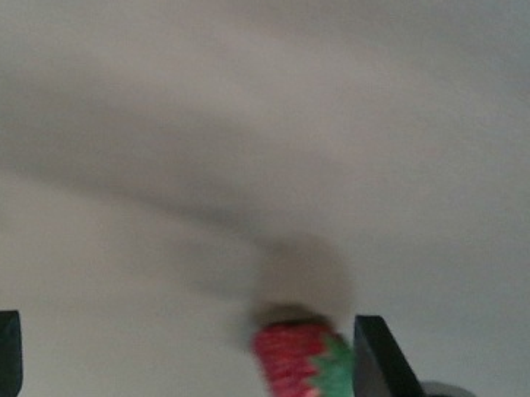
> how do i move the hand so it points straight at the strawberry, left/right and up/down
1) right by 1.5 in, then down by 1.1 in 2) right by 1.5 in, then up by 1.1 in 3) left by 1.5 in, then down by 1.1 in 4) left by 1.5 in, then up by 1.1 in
1)
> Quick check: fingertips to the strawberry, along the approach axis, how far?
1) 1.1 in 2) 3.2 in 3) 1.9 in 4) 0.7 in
1)
